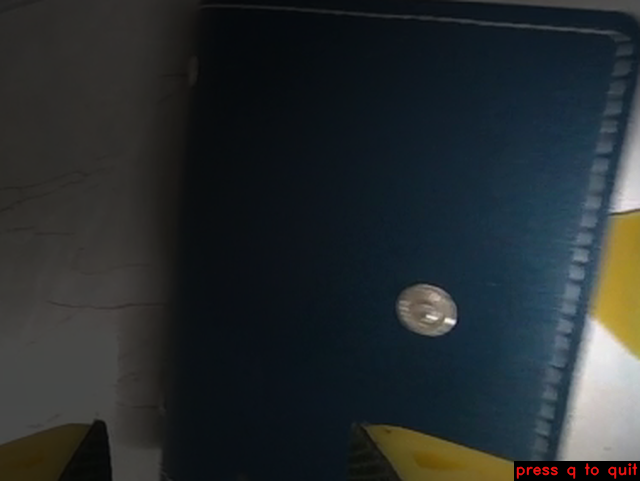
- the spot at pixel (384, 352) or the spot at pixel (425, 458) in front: spot at pixel (425, 458)
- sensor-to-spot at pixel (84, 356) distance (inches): 5
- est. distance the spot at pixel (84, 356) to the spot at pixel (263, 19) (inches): 3
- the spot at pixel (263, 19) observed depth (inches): 5
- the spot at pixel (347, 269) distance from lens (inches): 5
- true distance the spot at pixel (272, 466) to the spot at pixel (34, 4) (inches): 4
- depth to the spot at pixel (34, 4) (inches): 5
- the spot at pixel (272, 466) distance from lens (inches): 5
